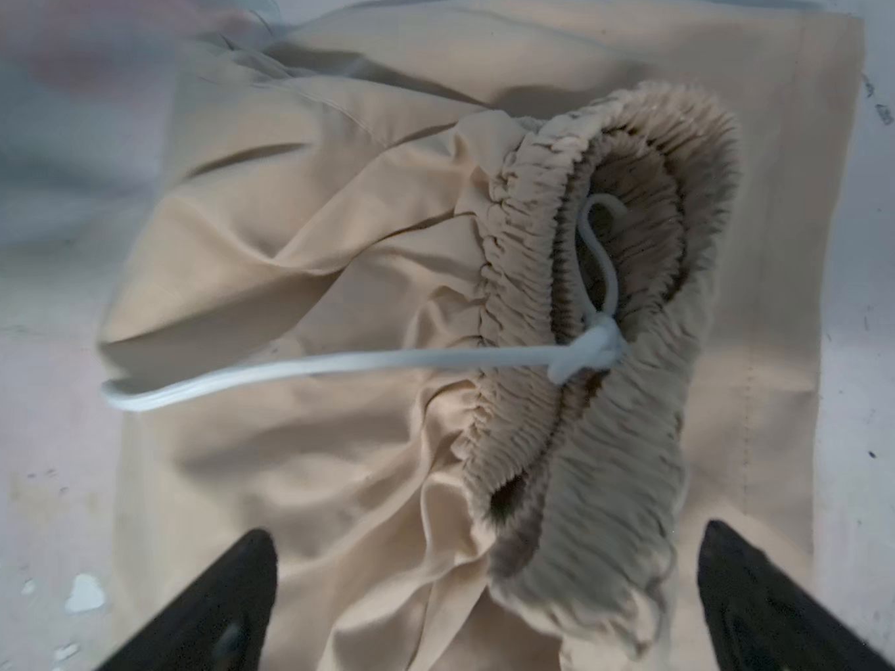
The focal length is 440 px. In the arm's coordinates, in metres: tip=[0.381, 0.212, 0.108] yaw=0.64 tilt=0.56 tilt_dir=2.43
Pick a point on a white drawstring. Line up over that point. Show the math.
White drawstring: pixel (585, 349)
Spot straight below the gripper: (495, 473)
Error right in the picture ≈ 0.028 m
Error up in the picture ≈ 0.036 m
Picture right, in the arm's axes = (cos(yaw), sin(yaw)) = (cos(0.64), sin(0.64)) = (0.802, 0.597)
Picture up, in the arm's axes = (-sin(yaw), cos(yaw)) = (-0.597, 0.802)
Move = error right × picture right + error up × picture up = 0.028 × (0.802, 0.597) + 0.036 × (-0.597, 0.802) = (0.001, 0.046) m
Goal = tip + move = (0.381, 0.212) + (0.001, 0.046) = (0.382, 0.258) m
Length of the move = √(0.001² + 0.046²) = 0.046 m
Already lined up (within 0.02 m)? 0.046 ≥ 0.02, so no
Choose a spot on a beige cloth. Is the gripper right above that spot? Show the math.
Beige cloth: pixel (335, 234)
Spot straight below the gripper: (495, 473)
Error right in the picture ≈ -0.060 m
Error up in the picture ≈ 0.076 m
Picture right, in the arm's axes = (cos(yaw), sin(yaw)) = (cos(0.64), sin(0.64)) = (0.802, 0.597)
Picture up, in the arm's axes = (-sin(yaw), cos(yaw)) = (-0.597, 0.802)
Move = error right × picture right + error up × picture up = -0.060 × (0.802, 0.597) + 0.076 × (-0.597, 0.802) = (-0.093, 0.025) m
Goal = tip + move = (0.381, 0.212) + (-0.093, 0.025) = (0.288, 0.237) m
Length of the move = √((-0.093)² + 0.025²) = 0.096 m
Lined up (within 0.02 m)? 0.096 ≥ 0.02, so no
